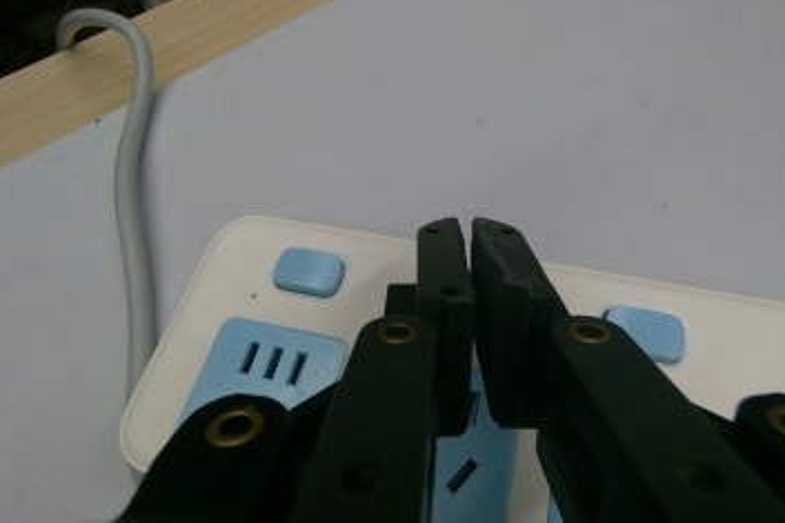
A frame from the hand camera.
**Question:** What does the blue button measure lengthwise? Measure in cm.
**Answer:** 1.8 cm.

**Question:** What's the grasp width for the blue button? Measure in cm.
**Answer:** 1.2 cm.

**Question:** What's the camera depth reading for the strip? Measure in cm.
**Answer:** 11.1 cm.

